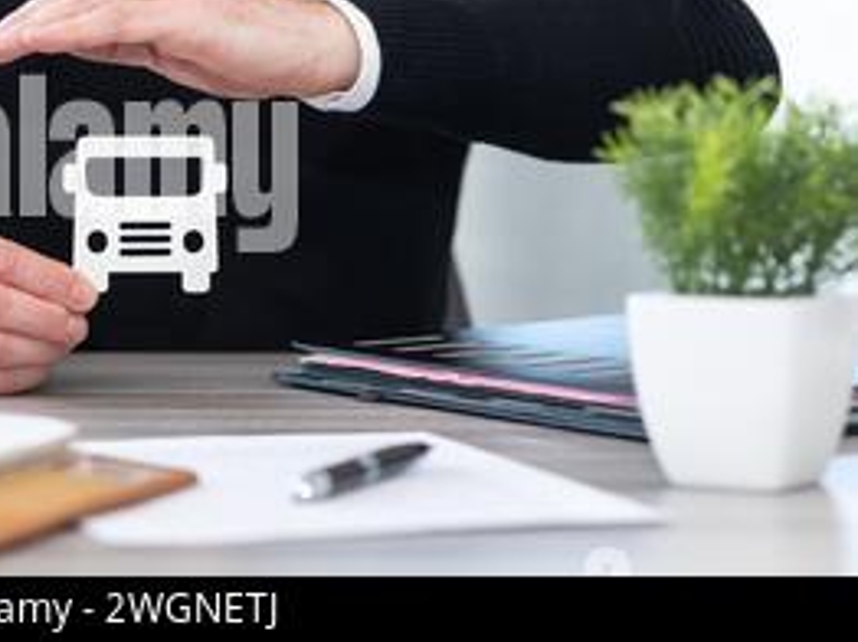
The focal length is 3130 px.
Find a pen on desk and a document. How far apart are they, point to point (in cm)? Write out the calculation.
Pen on desk: pixel (358, 473), depth ≈ 151.2 cm
Document: pixel (381, 509), depth ≈ 147.0 cm
Offset in the image plane ≈ 1.5 cm
Depth offset = 151.2 - 147.0 = 4.2 cm
Distance = √(offset in the image plane² + depth offset²) = √(1.5² + 4.2²) = 4.5 cm
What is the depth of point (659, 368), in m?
1.531
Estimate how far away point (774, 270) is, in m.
1.497
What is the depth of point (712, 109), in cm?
149.6
